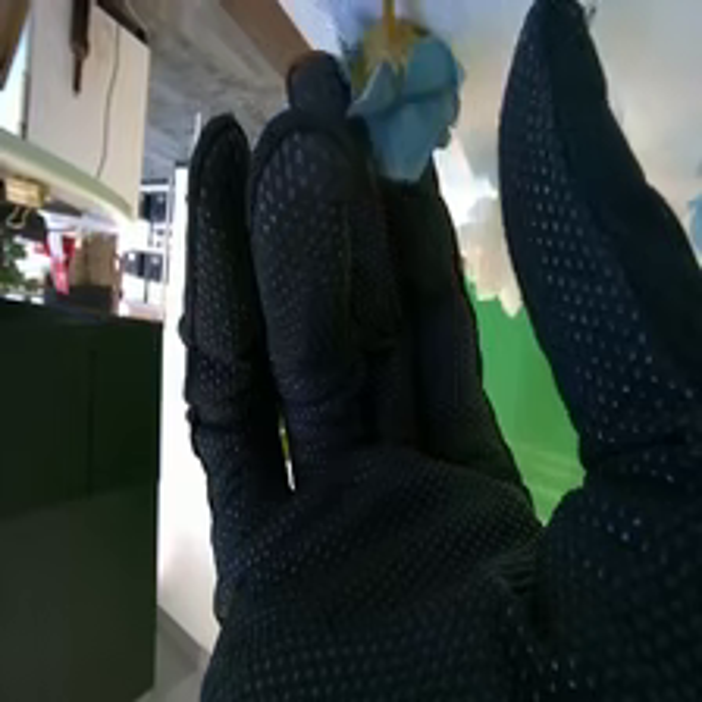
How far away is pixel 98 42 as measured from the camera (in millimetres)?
1607

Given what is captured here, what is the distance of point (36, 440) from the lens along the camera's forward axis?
18.26 inches

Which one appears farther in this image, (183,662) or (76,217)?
(183,662)

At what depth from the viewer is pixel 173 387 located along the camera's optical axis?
331.4 centimetres

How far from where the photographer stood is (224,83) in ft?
6.843

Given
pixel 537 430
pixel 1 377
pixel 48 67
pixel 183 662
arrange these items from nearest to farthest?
pixel 1 377 → pixel 537 430 → pixel 48 67 → pixel 183 662

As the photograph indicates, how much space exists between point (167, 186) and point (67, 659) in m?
3.714

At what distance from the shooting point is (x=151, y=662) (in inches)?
23.27

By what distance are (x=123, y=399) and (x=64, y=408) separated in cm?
7.5

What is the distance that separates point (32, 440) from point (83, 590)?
0.460 feet

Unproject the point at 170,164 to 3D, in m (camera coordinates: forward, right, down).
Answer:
(3.275, -1.710, -0.960)

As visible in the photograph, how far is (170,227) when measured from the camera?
138.01 inches

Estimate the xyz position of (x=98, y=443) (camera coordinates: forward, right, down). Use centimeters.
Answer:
(52.0, -37.9, 8.0)

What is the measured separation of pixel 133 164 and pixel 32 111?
397 mm

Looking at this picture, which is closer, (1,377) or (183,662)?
(1,377)

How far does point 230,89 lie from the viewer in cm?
213.1

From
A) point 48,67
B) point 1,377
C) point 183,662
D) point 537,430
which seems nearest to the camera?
point 1,377

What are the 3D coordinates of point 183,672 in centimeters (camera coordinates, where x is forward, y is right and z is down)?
(304.5, -148.5, 158.3)

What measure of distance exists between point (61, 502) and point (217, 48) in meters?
1.729

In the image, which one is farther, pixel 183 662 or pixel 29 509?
pixel 183 662

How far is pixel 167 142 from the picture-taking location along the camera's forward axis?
2.880 meters

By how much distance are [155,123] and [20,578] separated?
8.779ft

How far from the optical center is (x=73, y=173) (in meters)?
0.389
